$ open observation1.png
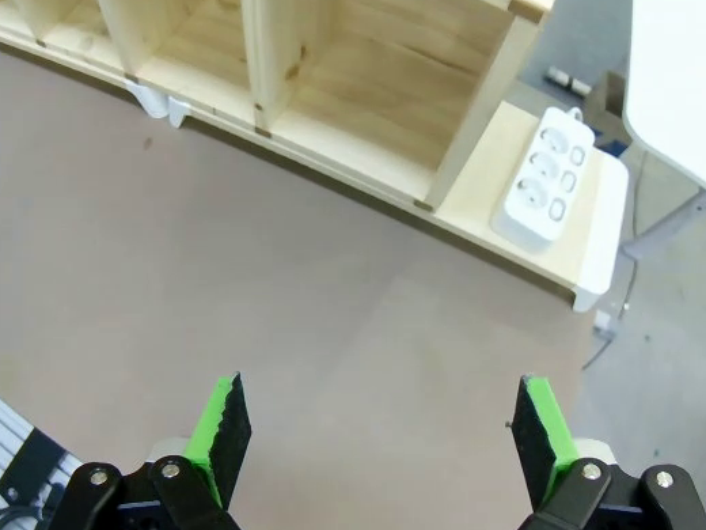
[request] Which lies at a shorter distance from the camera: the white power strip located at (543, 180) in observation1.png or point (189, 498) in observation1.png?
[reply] point (189, 498) in observation1.png
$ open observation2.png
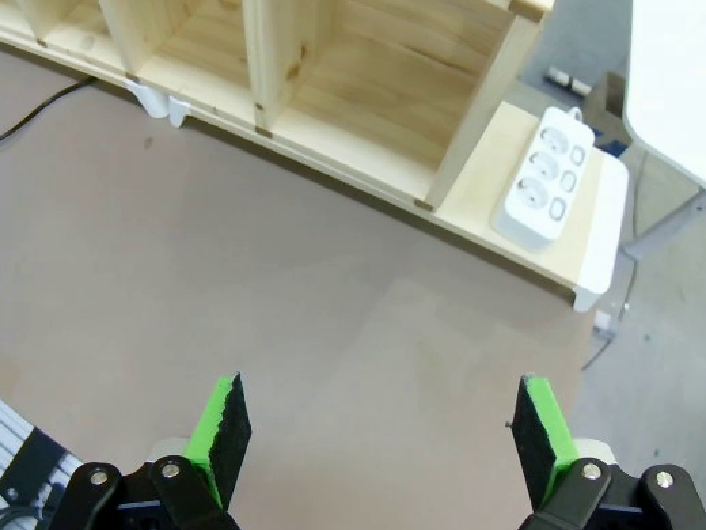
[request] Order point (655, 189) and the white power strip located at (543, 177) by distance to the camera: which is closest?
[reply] the white power strip located at (543, 177)
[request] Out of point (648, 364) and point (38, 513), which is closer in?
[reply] point (38, 513)
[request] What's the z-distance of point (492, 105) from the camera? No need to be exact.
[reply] 13 in
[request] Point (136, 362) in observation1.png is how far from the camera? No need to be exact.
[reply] 19 in
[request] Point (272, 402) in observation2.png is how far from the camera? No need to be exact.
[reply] 19 in
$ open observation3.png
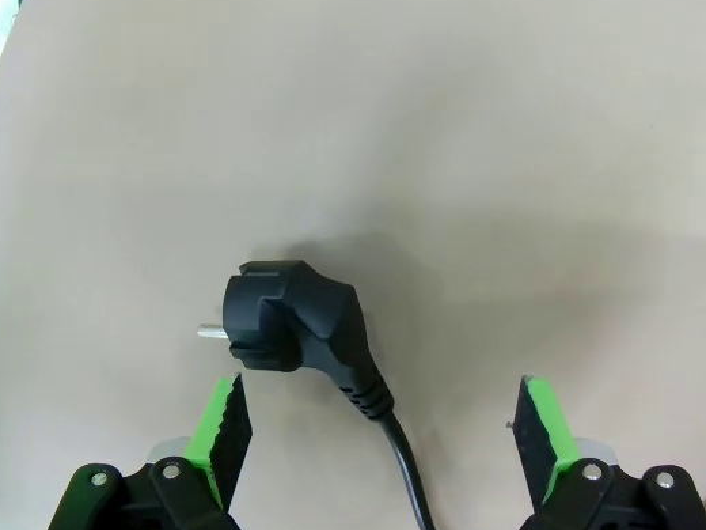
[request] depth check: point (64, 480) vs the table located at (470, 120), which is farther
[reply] point (64, 480)
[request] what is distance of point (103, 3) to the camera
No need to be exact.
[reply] 6 in
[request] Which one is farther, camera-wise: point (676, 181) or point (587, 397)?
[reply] point (587, 397)
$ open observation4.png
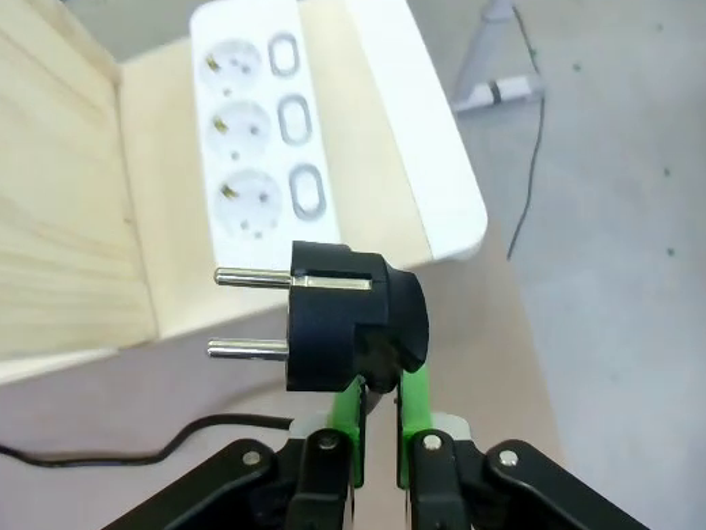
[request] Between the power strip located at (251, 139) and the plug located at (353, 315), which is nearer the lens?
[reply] the plug
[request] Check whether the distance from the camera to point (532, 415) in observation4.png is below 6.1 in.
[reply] no
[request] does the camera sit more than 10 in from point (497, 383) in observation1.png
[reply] yes
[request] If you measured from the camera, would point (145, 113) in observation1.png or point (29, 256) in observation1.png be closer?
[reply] point (29, 256) in observation1.png
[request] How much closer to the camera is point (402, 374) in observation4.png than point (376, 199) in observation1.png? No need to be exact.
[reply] 17 in
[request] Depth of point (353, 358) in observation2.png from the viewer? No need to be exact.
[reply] 20 in
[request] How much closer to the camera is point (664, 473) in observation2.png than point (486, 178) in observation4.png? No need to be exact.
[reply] 46 in
